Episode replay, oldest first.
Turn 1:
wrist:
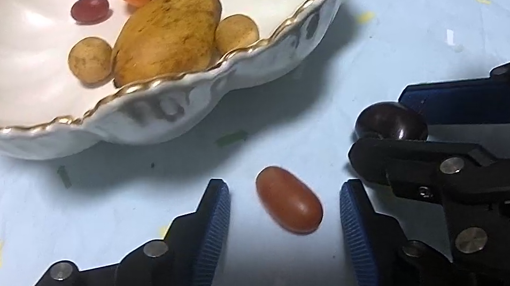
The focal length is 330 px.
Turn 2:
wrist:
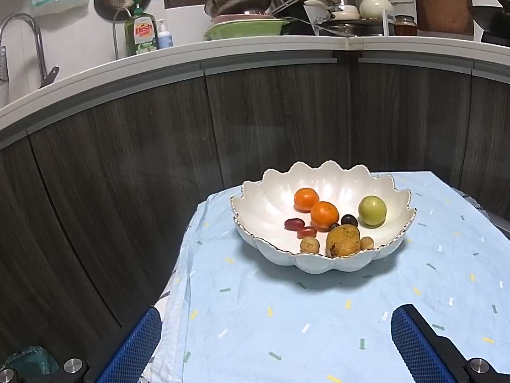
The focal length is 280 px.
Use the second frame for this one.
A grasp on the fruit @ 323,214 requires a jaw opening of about 0.045 meters.
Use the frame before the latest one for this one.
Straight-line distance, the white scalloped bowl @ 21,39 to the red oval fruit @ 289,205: 0.221 meters.
